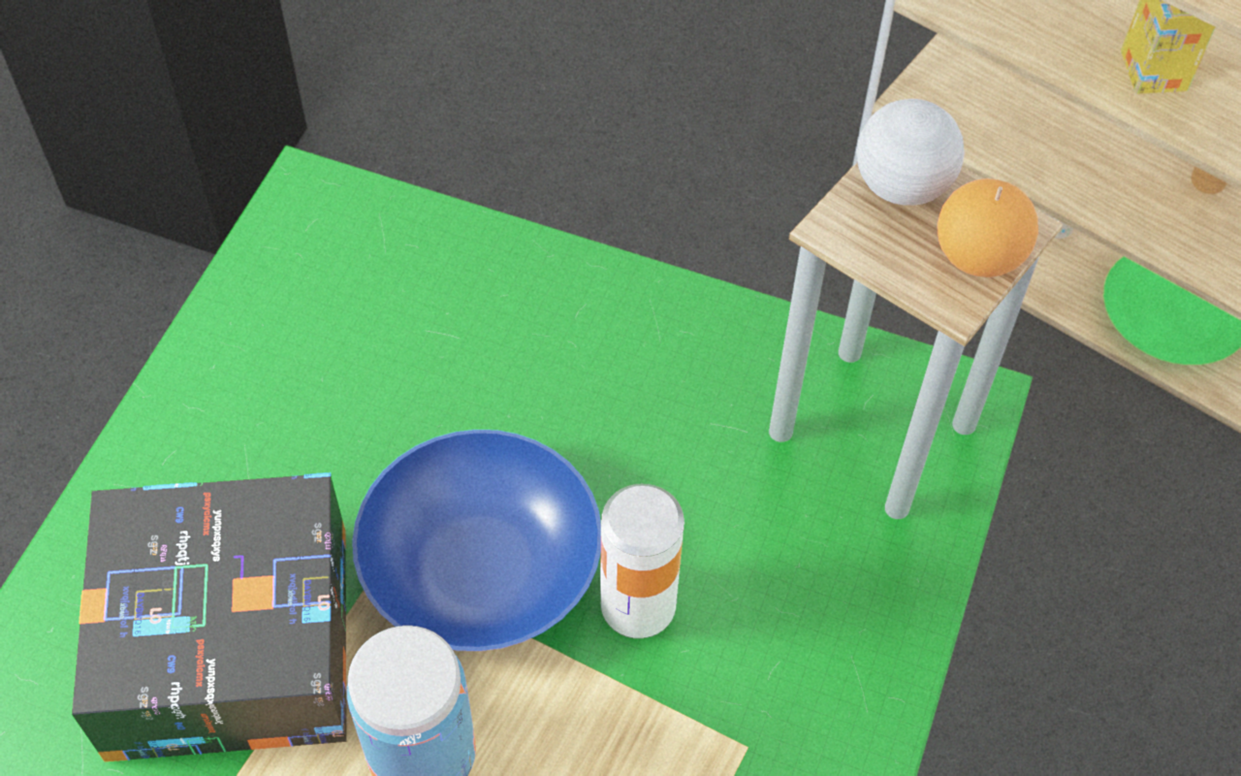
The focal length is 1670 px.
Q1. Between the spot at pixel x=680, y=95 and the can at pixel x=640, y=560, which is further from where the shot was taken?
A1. the spot at pixel x=680, y=95

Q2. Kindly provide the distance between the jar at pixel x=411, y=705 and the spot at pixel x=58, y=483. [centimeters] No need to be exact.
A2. about 142 cm

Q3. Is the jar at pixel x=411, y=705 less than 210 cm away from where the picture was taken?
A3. yep

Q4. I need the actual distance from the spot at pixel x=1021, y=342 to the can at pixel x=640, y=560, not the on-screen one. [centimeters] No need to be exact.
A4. about 147 cm

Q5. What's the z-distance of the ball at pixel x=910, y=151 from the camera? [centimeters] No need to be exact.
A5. about 102 cm

